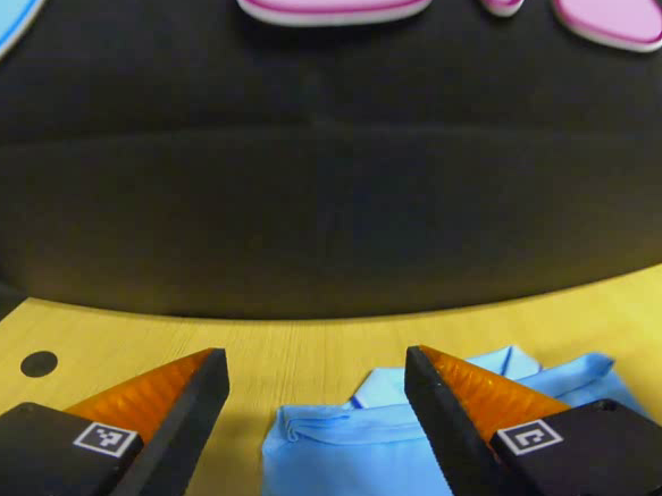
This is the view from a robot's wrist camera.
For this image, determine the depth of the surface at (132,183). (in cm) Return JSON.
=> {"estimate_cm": 24.4}
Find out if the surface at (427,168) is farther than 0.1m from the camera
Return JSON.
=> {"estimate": true}
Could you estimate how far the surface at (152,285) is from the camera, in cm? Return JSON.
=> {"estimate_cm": 33.8}
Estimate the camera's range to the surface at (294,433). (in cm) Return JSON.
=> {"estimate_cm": 26.8}
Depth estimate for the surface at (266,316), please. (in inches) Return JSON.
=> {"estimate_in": 14.9}
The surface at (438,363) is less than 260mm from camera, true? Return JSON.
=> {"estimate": true}
